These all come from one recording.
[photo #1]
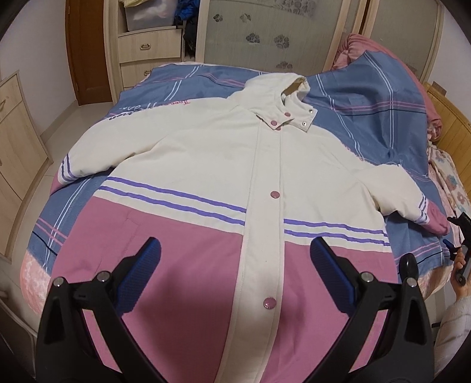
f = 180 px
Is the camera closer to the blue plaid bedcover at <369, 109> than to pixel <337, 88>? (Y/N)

Y

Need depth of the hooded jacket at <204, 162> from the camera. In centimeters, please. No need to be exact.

about 30 cm

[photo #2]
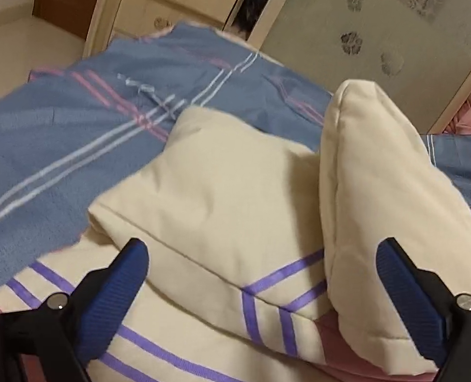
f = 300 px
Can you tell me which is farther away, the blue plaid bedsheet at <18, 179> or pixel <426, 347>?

the blue plaid bedsheet at <18, 179>

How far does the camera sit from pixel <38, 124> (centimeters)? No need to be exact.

about 24 cm

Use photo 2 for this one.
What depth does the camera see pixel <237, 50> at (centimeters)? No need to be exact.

about 67 cm

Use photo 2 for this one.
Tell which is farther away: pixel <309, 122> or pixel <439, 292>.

pixel <309, 122>

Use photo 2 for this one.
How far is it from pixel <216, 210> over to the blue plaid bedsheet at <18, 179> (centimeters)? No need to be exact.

about 16 cm

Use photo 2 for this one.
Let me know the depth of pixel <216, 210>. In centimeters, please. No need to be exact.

about 18 cm

